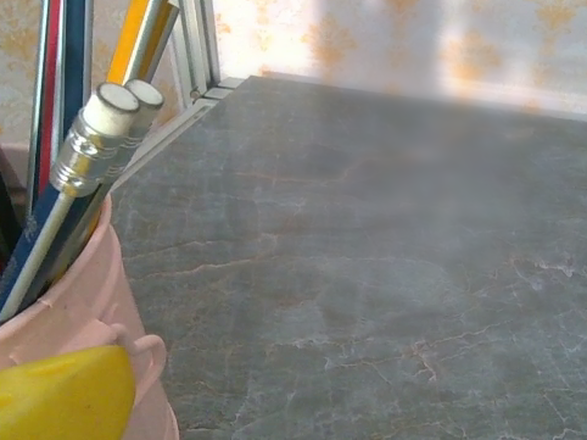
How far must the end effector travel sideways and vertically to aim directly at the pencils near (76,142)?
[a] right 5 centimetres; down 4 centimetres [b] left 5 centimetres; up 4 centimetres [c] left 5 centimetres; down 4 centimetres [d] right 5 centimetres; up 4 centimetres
b
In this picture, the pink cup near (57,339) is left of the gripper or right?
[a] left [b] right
a
